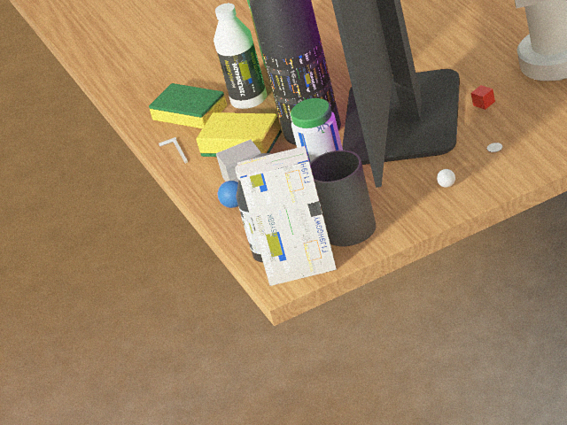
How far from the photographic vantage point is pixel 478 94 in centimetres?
320.4

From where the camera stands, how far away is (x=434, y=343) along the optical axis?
425.5 centimetres

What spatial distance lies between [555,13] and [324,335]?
4.333 feet

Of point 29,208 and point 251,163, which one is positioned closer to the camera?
point 251,163

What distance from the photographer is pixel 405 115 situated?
126.06 inches

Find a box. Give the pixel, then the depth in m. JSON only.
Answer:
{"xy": [286, 215], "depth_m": 2.911}

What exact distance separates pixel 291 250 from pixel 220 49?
48.1 cm

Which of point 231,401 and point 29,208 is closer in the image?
point 231,401

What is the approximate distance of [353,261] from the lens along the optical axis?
2978mm

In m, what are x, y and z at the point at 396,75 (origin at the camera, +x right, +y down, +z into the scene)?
(0.165, -0.199, 3.162)

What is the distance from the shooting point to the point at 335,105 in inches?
127.35

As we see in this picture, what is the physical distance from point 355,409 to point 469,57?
102.9 cm

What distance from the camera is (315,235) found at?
293.5 cm

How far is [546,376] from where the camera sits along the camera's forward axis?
4.11 m

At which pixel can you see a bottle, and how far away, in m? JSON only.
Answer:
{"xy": [238, 59], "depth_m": 3.306}

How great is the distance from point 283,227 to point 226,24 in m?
0.48

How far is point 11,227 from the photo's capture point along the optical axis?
491.1 cm

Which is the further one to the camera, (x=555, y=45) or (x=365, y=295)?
(x=365, y=295)

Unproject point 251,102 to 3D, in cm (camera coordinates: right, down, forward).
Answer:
(-5.0, -17.0, 335.1)
